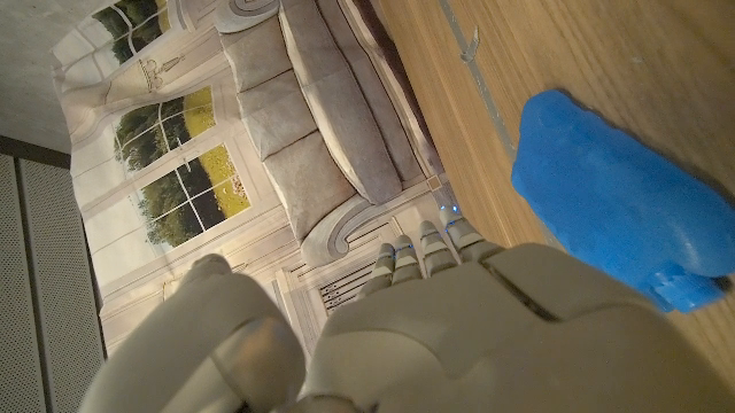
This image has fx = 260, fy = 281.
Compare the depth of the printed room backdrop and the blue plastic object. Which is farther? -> the printed room backdrop
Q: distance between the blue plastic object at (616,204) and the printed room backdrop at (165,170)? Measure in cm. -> 76.0 centimeters
